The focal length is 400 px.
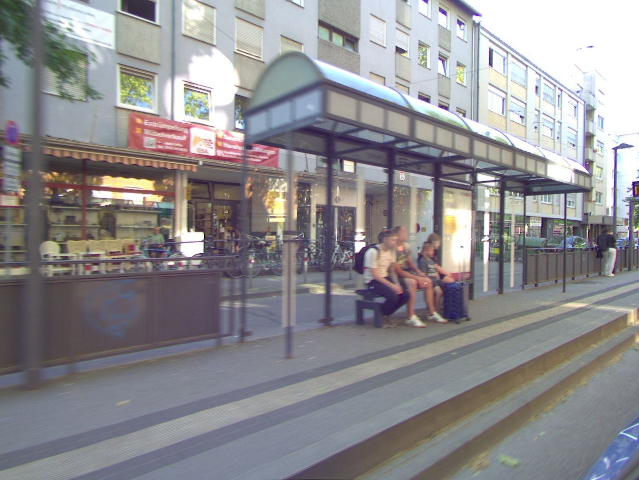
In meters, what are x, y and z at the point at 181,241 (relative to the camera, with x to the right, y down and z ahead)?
(-3.75, 0.03, 10.74)

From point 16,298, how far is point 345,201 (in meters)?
15.7

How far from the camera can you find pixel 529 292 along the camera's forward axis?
338 inches

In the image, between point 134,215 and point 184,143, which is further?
point 134,215

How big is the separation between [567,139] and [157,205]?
3746 cm

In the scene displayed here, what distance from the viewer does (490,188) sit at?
839 cm

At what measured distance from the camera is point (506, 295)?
26.6 ft

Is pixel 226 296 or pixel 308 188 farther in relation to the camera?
pixel 308 188

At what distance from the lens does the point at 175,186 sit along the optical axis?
13178 millimetres

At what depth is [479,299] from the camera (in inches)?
300

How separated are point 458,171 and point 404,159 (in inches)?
39.2

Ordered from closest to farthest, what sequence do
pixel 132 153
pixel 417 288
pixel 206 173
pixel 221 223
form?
pixel 417 288 → pixel 132 153 → pixel 206 173 → pixel 221 223

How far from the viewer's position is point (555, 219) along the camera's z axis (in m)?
35.5

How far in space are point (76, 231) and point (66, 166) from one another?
2.74 meters

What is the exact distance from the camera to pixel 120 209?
41.7ft

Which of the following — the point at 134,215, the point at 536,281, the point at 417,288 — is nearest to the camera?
the point at 417,288

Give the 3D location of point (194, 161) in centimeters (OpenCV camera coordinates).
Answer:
(-391, -236, 1227)

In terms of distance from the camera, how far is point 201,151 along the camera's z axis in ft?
40.4

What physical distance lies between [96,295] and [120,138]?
997 cm

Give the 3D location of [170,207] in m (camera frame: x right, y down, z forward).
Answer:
(-5.20, -1.07, 13.76)

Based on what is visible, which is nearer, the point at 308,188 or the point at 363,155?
the point at 363,155

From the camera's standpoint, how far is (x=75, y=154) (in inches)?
393

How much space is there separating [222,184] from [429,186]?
1169 cm
